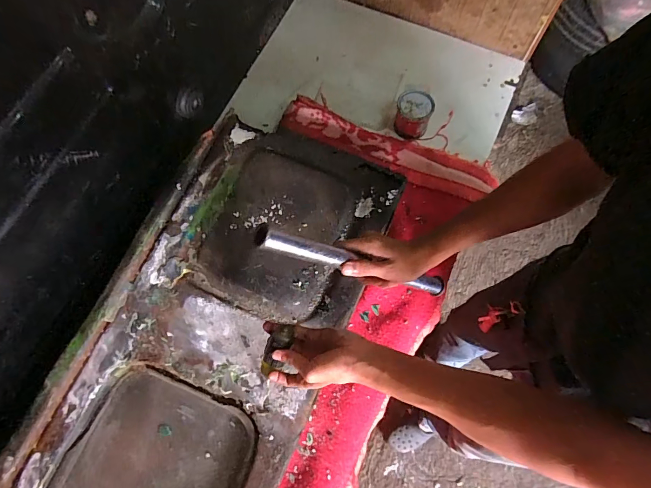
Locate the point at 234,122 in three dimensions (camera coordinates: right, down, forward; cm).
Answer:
(-17.0, -22.8, 71.1)

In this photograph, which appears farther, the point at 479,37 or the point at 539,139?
the point at 539,139

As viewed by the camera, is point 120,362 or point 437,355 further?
point 437,355

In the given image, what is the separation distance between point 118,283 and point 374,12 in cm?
80.9

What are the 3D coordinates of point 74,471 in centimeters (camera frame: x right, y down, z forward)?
(-37.3, 34.0, 55.1)

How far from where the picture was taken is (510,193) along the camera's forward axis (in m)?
0.469

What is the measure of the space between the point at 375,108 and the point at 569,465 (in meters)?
0.694

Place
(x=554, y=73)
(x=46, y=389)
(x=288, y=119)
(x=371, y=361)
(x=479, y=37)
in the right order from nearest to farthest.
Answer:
(x=371, y=361) → (x=46, y=389) → (x=288, y=119) → (x=479, y=37) → (x=554, y=73)

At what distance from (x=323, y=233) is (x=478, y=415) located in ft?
1.229

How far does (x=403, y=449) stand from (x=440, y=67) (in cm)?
109.9

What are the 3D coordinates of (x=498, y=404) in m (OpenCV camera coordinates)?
(0.183, 0.170, 0.378)

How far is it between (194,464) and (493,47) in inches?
39.40

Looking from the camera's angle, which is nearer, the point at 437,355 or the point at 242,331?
the point at 242,331

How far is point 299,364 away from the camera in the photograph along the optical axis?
0.460m

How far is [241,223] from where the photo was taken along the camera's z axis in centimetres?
65.6

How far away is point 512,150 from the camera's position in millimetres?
1488

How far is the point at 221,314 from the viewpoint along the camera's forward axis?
2.003ft

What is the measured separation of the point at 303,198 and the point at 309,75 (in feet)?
1.107

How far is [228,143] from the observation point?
698 millimetres

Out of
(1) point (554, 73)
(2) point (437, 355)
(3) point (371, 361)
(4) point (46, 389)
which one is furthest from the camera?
(1) point (554, 73)

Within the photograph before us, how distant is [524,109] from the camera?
155.1cm

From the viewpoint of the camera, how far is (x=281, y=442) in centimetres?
54.7

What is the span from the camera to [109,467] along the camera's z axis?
1.825 ft
